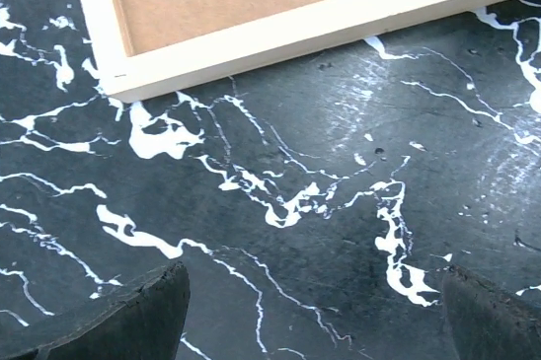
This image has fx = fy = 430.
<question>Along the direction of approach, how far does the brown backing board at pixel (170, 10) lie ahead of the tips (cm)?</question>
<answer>13.3 centimetres</answer>
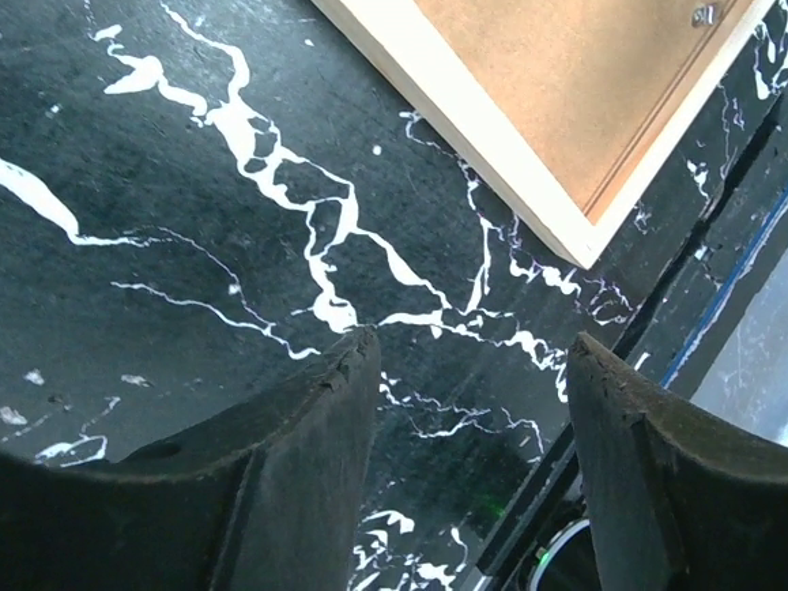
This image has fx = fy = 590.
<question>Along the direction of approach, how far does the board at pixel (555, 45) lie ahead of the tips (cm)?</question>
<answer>11.0 centimetres</answer>
